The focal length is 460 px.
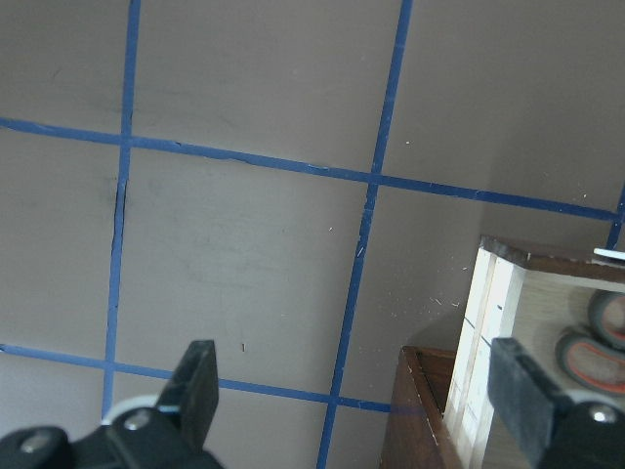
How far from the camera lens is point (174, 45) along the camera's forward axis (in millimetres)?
409

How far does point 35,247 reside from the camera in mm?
448

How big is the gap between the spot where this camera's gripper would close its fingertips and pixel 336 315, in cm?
30.2

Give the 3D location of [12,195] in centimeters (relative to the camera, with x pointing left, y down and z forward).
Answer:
(29.7, -3.6, 43.8)

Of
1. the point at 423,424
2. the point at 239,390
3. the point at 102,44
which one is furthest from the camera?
the point at 239,390

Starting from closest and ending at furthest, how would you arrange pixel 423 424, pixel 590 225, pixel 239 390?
pixel 423 424, pixel 590 225, pixel 239 390

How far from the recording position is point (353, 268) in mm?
448

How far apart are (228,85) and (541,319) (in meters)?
0.324

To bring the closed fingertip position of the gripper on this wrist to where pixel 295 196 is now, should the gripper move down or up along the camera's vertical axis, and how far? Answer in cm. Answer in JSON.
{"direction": "up", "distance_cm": 7.3}

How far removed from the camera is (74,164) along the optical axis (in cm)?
43.1

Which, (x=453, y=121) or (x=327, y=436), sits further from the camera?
(x=327, y=436)

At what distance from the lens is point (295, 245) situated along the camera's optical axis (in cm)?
44.4

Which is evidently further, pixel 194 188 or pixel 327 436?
pixel 327 436

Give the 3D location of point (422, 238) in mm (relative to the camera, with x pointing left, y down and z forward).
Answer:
(-99, 5, 441)

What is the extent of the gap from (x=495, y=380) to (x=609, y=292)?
9.32 inches

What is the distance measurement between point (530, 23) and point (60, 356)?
55.7cm

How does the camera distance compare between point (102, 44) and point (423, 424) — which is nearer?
point (423, 424)

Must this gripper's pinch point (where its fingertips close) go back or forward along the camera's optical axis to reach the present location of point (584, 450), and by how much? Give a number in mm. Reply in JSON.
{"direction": "back", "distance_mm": 80}

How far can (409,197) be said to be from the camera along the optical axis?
1.422ft

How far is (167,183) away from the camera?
43.4 centimetres

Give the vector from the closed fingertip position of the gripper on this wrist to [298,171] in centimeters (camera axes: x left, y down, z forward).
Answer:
(3.2, -9.7, 27.1)

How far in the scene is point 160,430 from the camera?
95 mm

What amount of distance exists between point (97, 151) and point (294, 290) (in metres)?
0.229

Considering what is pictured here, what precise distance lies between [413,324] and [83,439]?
1.274ft

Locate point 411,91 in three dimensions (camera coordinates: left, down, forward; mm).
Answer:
(-83, -129, 414)

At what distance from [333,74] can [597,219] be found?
285mm

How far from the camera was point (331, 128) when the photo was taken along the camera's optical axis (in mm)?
422
